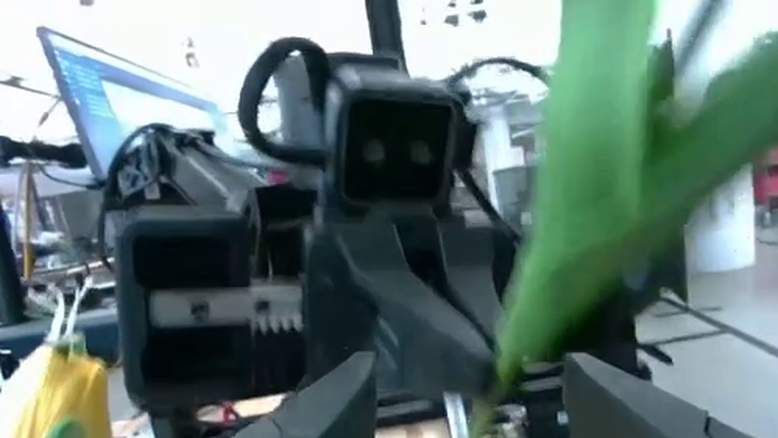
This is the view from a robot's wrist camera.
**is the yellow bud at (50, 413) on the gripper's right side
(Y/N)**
N.

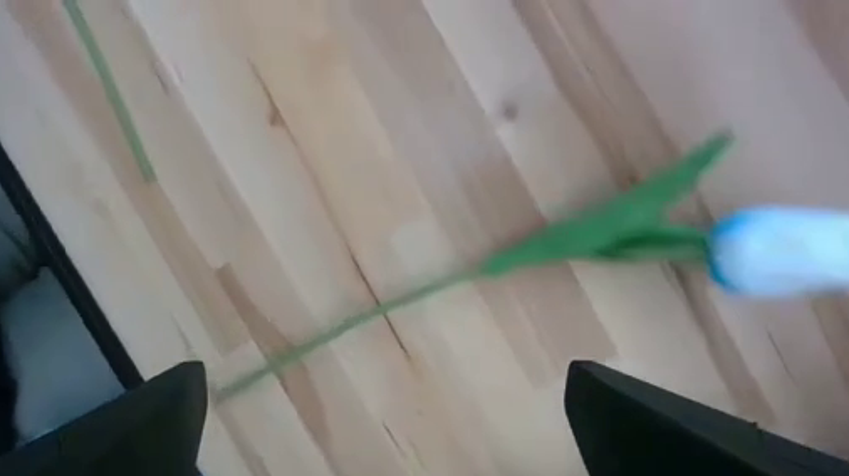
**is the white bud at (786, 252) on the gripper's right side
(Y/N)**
Y.

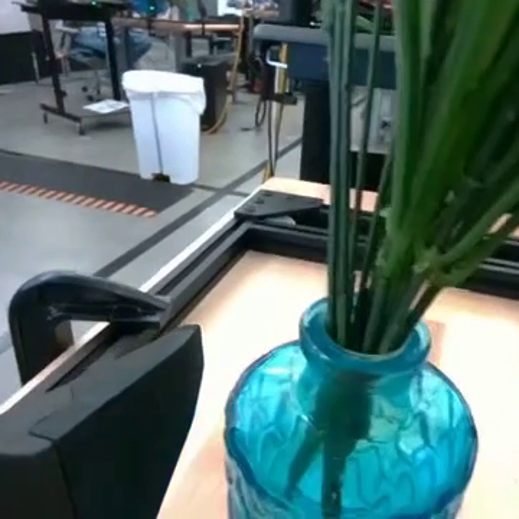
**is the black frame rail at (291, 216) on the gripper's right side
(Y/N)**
N.

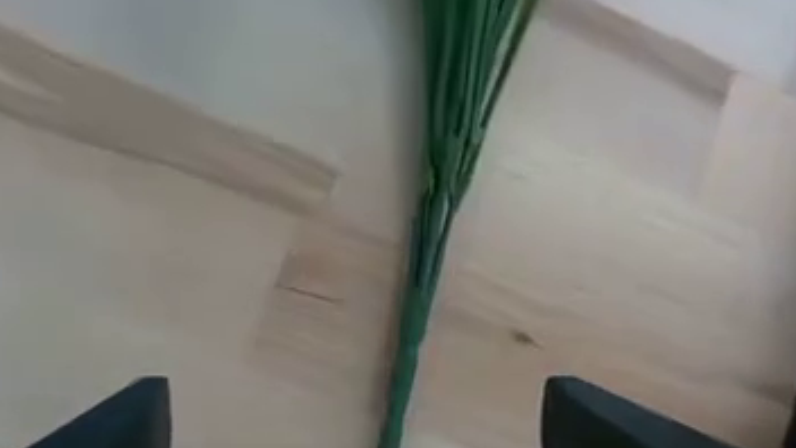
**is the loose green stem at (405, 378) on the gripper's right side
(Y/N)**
Y.

